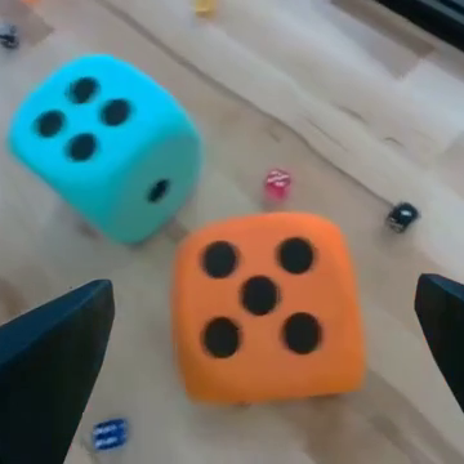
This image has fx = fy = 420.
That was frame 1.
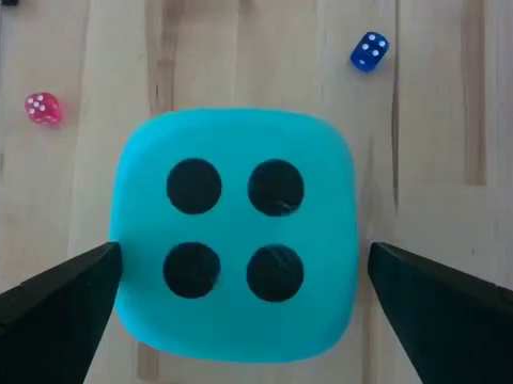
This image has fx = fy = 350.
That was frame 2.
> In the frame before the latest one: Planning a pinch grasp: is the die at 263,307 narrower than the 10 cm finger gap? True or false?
True.
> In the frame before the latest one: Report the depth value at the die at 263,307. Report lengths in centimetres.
17.3 cm.
